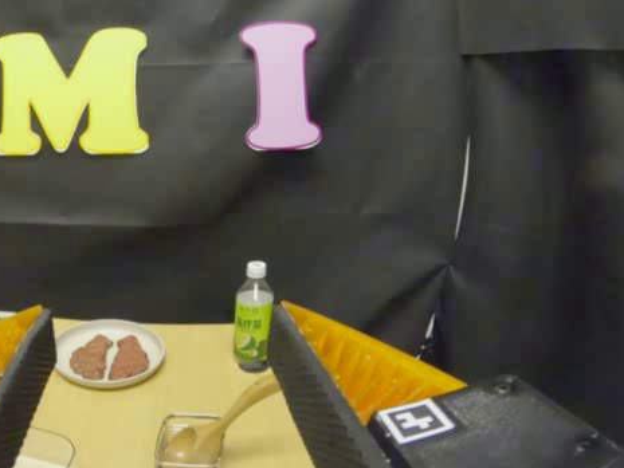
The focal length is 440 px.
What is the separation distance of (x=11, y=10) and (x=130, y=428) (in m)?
0.956

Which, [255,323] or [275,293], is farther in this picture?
[275,293]

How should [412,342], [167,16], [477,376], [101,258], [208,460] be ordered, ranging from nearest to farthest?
[208,460] < [167,16] < [101,258] < [477,376] < [412,342]

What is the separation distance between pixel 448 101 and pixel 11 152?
3.411 feet

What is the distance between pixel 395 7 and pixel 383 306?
2.731 feet

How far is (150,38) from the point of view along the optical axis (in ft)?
2.517

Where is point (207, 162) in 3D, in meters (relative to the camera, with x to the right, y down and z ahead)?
(-0.221, -0.171, 0.882)

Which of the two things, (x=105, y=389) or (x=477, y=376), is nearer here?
(x=105, y=389)

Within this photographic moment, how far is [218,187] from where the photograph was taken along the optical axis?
90.2 cm

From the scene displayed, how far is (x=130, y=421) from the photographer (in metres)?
0.549

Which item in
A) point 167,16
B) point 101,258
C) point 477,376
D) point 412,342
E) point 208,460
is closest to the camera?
point 208,460

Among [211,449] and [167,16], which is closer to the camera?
[211,449]

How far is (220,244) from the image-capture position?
0.951m

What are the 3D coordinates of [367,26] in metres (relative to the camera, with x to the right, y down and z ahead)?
(0.163, -0.527, 0.900)

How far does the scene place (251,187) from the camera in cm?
93.0

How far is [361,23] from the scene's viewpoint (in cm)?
89.0

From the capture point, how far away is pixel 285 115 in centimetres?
90.5

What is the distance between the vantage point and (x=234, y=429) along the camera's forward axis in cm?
56.9

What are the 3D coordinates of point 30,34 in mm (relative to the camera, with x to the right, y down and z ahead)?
(-575, -472, 665)

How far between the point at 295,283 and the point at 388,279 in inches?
9.47

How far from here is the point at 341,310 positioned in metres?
1.088

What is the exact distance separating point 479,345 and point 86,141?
109.2 cm

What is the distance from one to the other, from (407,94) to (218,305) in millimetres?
714
